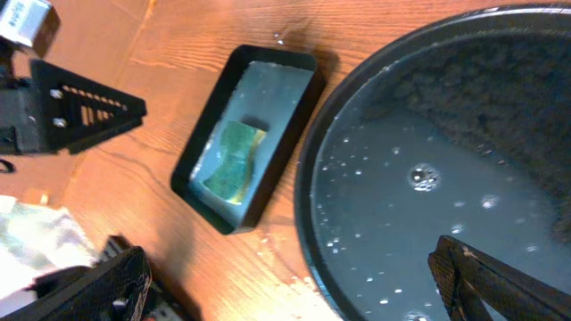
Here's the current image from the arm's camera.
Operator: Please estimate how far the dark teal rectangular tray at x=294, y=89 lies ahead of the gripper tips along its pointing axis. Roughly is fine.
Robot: Approximately 36 cm.
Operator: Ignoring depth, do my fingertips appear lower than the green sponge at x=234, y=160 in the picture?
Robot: Yes.
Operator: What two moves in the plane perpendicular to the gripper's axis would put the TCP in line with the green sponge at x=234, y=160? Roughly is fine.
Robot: Move 7 cm left and 11 cm down.
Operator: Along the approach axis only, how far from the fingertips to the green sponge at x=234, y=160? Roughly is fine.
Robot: Still 31 cm.
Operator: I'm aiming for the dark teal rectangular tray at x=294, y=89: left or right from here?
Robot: Right, no doubt.
